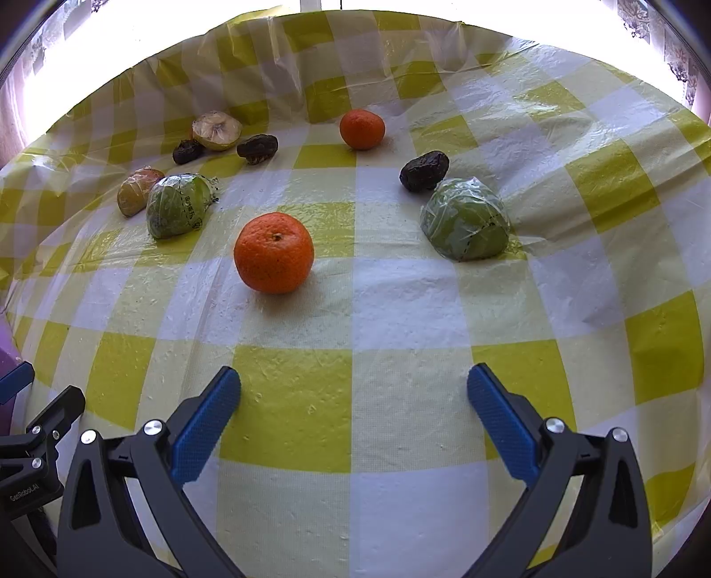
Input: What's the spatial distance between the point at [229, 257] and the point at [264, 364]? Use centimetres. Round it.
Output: 8
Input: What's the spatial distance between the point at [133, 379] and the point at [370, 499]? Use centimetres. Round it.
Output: 14
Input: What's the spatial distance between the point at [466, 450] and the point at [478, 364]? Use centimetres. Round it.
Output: 4
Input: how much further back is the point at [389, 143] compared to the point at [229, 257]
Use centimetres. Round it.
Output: 9
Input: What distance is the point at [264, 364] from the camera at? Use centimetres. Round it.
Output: 12
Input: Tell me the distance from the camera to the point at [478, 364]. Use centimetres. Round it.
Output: 11
